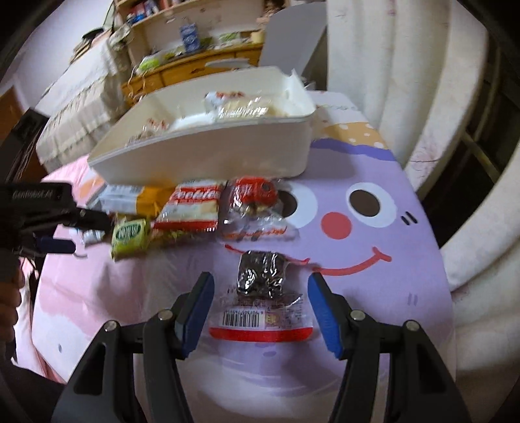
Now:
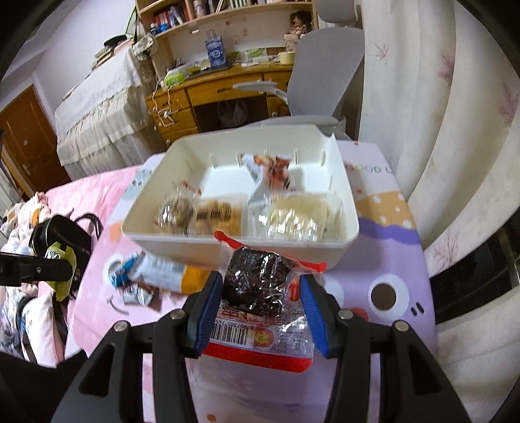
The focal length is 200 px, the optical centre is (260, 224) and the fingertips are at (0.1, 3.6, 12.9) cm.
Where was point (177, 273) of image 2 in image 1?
[134, 193]
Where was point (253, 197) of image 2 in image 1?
[215, 120]
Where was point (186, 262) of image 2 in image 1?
[145, 184]
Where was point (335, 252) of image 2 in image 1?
[295, 136]
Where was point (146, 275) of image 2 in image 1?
[104, 199]
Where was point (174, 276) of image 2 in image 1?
[130, 195]
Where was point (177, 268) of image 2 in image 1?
[135, 190]
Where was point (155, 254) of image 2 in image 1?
[115, 184]
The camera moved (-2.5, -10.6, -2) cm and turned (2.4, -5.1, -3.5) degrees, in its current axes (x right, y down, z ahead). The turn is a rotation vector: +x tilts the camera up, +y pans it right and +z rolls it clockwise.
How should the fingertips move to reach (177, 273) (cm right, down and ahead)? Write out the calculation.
Same point in image 1: (134, 193)
Lens distortion: too large to triangulate
Depth: about 24.9 cm
Right of the camera: about -11.3 cm
Down from the camera: about 6.7 cm
Offset = (right, down, depth) - fingertips = (-11.3, 6.7, 24.9) - (0.1, 3.6, 12.9) = (-11.4, 3.1, 12.0) cm
If I closed now, would that point be between the fingertips? no
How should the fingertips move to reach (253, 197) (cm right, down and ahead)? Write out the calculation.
Same point in image 1: (215, 120)
Lens distortion: too large to triangulate
Depth: about 29.9 cm
Right of the camera = (x - centre x) * depth / focal length = (253 - 260) * 29.9 / 200 = -1.0 cm
Down from the camera = (y - centre y) * depth / focal length = (197 - 224) * 29.9 / 200 = -4.0 cm
Offset = (right, down, depth) - fingertips = (-1.0, -4.0, 29.9) - (0.1, 3.6, 12.9) = (-1.1, -7.6, 17.0) cm
If I closed now, would that point be between the fingertips? no
